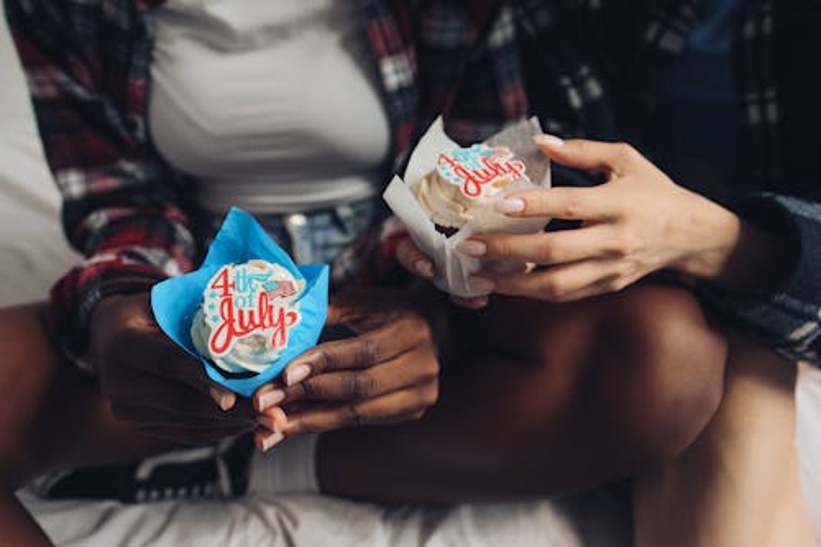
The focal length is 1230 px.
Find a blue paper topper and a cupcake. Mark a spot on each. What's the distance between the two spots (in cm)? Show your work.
Blue paper topper: pixel (237, 252), depth: about 70.6 cm
Cupcake: pixel (247, 317), depth: about 64.6 cm
Offset across the image: about 3.8 cm
Depth offset = 70.6 - 64.6 = 6.0 cm
Distance = sqrt(offset across the image^2 + depth offset^2) = sqrt(3.8^2 + 6.0^2) = 7.1 cm
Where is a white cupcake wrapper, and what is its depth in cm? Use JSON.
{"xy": [483, 217], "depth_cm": 67.2}
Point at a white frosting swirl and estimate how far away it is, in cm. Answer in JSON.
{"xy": [245, 344], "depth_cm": 65.0}
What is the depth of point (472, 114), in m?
0.879
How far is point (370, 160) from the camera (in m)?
0.888
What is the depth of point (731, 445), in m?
0.790
